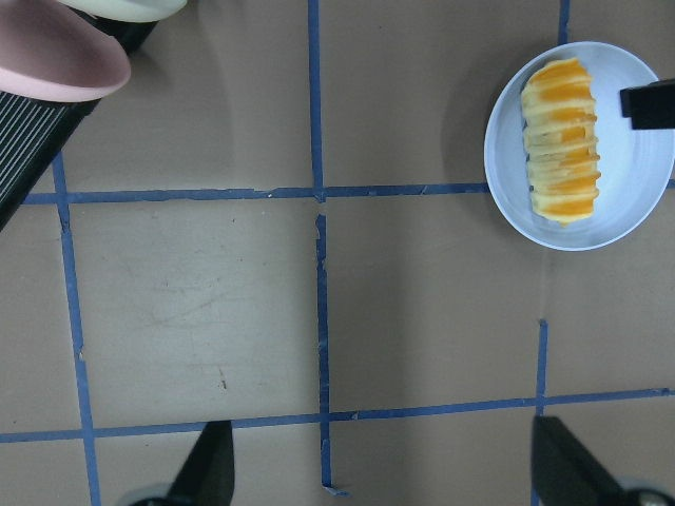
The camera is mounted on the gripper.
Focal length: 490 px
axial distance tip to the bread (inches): 11.9
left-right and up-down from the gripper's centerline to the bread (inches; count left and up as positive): -7.4, 6.4
